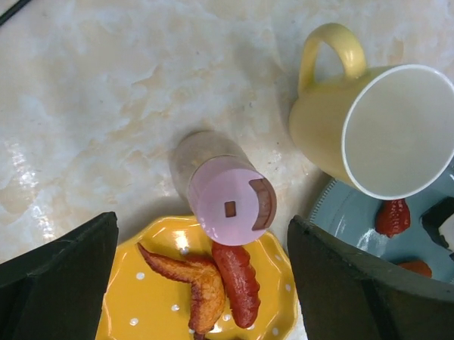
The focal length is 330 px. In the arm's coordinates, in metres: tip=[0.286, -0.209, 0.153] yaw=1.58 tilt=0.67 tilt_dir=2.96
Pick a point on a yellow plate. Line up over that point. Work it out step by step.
Yellow plate: pixel (143, 335)
Going straight down, the gripper lands at: (186, 196)
Gap right in the image: about -0.032 m
Gap up in the image: about -0.162 m
Image right, in the arm's axes = (cos(yaw), sin(yaw)) = (cos(1.58), sin(1.58)) = (-0.009, 1.000)
Image up, in the arm's axes = (-sin(yaw), cos(yaw)) = (-1.000, -0.009)
Move = gap right * image right + gap up * image up = -0.032 * (-0.009, 1.000) + (-0.162) * (-1.000, -0.009) = (0.162, -0.031) m
Target = tip + move = (0.286, -0.209) + (0.162, -0.031) = (0.448, -0.240) m
Distance to move = sqrt(0.162^2 + (-0.031)^2) = 0.165 m
Lined up before the move (within 0.02 m)? 0.165 >= 0.02, so no
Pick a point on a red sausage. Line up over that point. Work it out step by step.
Red sausage: pixel (241, 285)
Going straight down, the gripper lands at: (186, 196)
Gap right in the image: about 0.054 m
Gap up in the image: about -0.098 m
Image right, in the arm's axes = (cos(yaw), sin(yaw)) = (cos(1.58), sin(1.58)) = (-0.009, 1.000)
Image up, in the arm's axes = (-sin(yaw), cos(yaw)) = (-1.000, -0.009)
Move = gap right * image right + gap up * image up = 0.054 * (-0.009, 1.000) + (-0.098) * (-1.000, -0.009) = (0.098, 0.055) m
Target = tip + move = (0.286, -0.209) + (0.098, 0.055) = (0.384, -0.154) m
Distance to move = sqrt(0.098^2 + 0.055^2) = 0.112 m
Lined up before the move (within 0.02 m)? 0.112 >= 0.02, so no
